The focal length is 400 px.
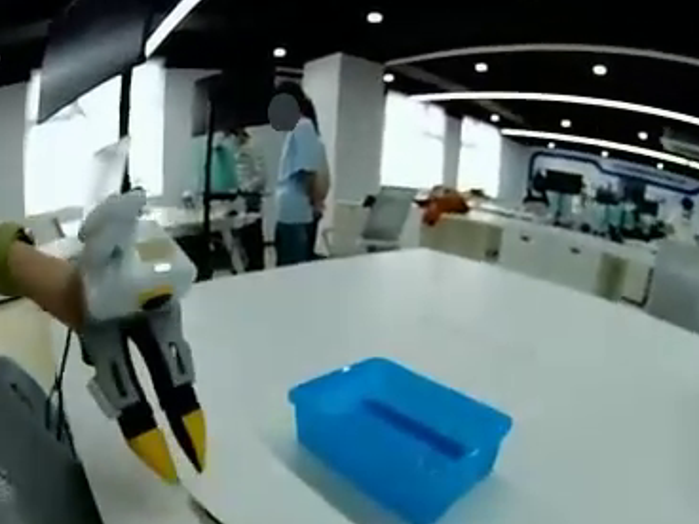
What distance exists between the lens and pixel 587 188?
15.832ft

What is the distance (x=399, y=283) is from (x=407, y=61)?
4.25 meters

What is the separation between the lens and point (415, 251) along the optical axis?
4.415 feet

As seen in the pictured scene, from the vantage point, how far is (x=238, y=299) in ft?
2.51

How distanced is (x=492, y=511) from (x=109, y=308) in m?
0.32

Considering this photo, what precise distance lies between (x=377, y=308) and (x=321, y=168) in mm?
1695

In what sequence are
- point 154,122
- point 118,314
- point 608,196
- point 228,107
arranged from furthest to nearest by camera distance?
1. point 608,196
2. point 154,122
3. point 228,107
4. point 118,314

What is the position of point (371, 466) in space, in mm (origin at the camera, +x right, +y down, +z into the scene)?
(16, 151, 271)

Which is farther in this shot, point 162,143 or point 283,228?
point 162,143

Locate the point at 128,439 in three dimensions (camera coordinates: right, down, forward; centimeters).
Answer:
(-15.5, 11.3, 22.6)

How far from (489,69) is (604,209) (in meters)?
2.35

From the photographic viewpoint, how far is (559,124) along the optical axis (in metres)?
5.39

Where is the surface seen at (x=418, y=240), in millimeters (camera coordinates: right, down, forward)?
(570, -191, 3318)

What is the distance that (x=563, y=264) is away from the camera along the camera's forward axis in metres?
2.46

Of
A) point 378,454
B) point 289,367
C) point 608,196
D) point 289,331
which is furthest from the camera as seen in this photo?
point 608,196

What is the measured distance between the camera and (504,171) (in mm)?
5907

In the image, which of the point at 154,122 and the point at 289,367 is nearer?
the point at 289,367

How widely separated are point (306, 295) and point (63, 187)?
4118 millimetres

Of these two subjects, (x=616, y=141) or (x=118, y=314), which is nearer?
(x=118, y=314)

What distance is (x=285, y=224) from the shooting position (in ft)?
7.77

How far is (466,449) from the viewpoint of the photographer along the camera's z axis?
324 mm

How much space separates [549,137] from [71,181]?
6.36m

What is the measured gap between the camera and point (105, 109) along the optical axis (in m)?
3.62
